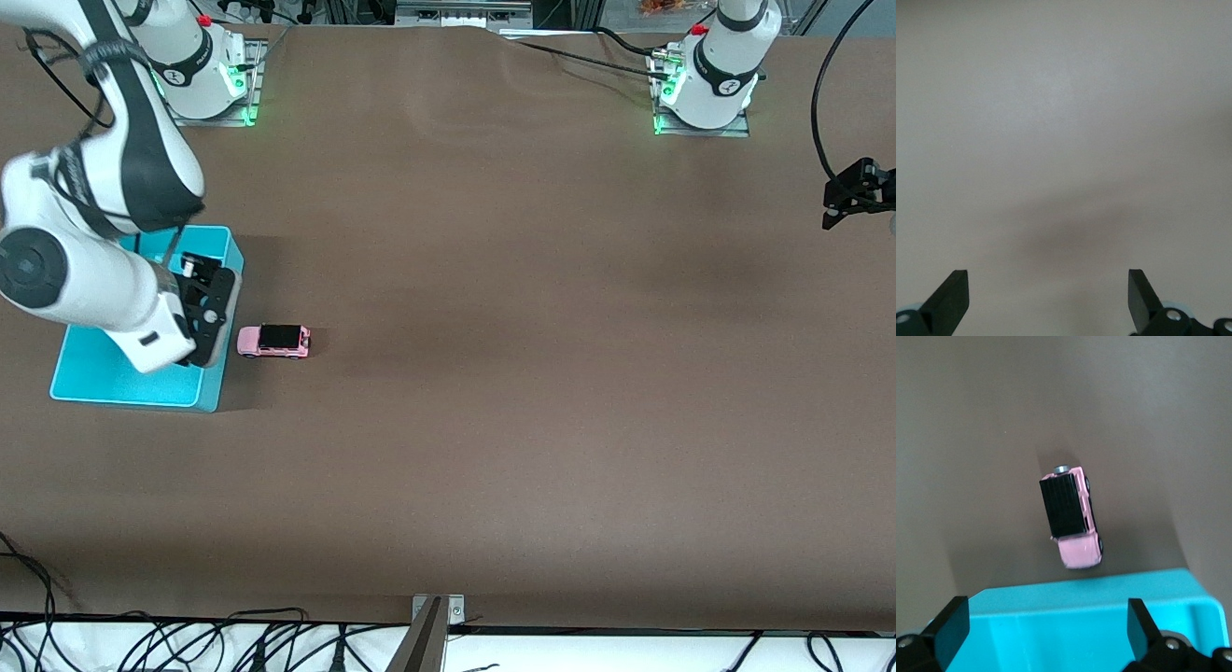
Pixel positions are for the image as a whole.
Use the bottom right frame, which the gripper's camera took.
Operator: Which is more close to camera, the spot at pixel (x=1135, y=617) or the spot at pixel (x=1060, y=531)?
Robot: the spot at pixel (x=1135, y=617)
Operator: Tell me how far into the scene the jeep toy located at (x=1073, y=519) sits, measured from the camera.
Robot: 12.5 inches
Operator: Tell me the distance from the viewpoint to the spot at pixel (x=1065, y=349).
Robot: 13.2 inches
Operator: Report the depth value at the spot at pixel (x=1088, y=524).
Robot: 12.7 inches
Operator: So how far away from us is the spot at pixel (x=1022, y=357) in this picture?
Robot: 13.7 inches
Operator: Need depth of the spot at pixel (x=951, y=624) from the camera.
Robot: 5.1 inches
Operator: How much is the distance from the spot at pixel (x=951, y=624) to the jeep toy located at (x=1073, y=519)?
Robot: 8.0 inches
Operator: Would you say the spot at pixel (x=943, y=600) lies more than 10 inches from where the camera is? Return a boolean.
Robot: true
